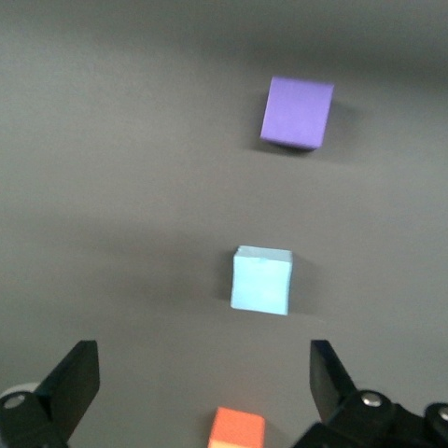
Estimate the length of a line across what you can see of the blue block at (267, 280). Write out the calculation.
Real span ~ 6.1 cm
Opposite edges: (233, 277), (289, 283)
Span in pixels = sqrt((289 - 233)**2 + (283 - 277)**2) = 56 px
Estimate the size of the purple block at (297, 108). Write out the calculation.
Real span ~ 6.8 cm
Opposite edges: (289, 147), (303, 80)
Span in pixels = sqrt((303 - 289)**2 + (147 - 80)**2) = 68 px
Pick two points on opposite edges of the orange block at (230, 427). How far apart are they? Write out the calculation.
Real span ~ 6.7 cm
Opposite edges: (212, 427), (264, 427)
Span in pixels = 264 - 212 = 52 px
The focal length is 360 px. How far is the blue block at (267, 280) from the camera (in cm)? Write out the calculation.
Distance from the camera = focal length * real span / span in pixels = 360 * 6.1 / 56 = 39.2 cm
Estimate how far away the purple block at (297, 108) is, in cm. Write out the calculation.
Distance from the camera = focal length * real span / span in pixels = 360 * 6.8 / 68 = 36.0 cm
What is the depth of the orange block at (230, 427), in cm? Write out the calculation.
Distance from the camera = focal length * real span / span in pixels = 360 * 6.7 / 52 = 46.4 cm
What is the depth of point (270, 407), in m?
0.473
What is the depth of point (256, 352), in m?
0.465
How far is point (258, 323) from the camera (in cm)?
46.0
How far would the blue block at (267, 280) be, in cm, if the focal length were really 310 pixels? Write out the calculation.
Distance from the camera = focal length * real span / span in pixels = 310 * 6.1 / 56 = 33.8 cm
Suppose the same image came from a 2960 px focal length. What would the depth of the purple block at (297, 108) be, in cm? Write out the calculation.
Distance from the camera = focal length * real span / span in pixels = 2960 * 6.8 / 68 = 296.0 cm
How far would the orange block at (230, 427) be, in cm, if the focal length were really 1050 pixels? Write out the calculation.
Distance from the camera = focal length * real span / span in pixels = 1050 * 6.7 / 52 = 135.3 cm
